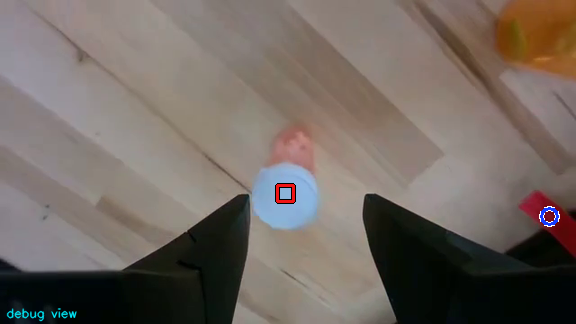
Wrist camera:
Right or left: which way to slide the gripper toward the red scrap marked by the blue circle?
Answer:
Right
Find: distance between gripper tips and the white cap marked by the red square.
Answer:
Approximately 1.5 cm
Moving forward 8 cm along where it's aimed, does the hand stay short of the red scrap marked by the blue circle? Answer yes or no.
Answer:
No
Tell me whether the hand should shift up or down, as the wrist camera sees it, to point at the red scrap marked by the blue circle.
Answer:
Down
